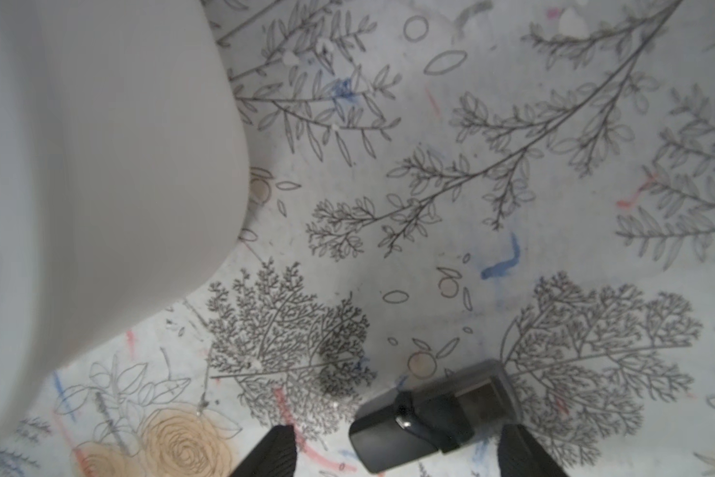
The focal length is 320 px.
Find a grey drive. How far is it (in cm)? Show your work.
Location: (431, 411)
Edges: (350, 444), (514, 391)
Apparent span = sqrt((514 - 350)^2 + (444 - 391)^2) = 172 px
Actual span ≈ 5.4 cm
Distance from the camera = focal length * actual span / apparent span = 320 * 5.4 / 172 = 10.0 cm
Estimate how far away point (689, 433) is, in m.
0.097
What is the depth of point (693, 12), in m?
0.077
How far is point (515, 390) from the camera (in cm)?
10.1
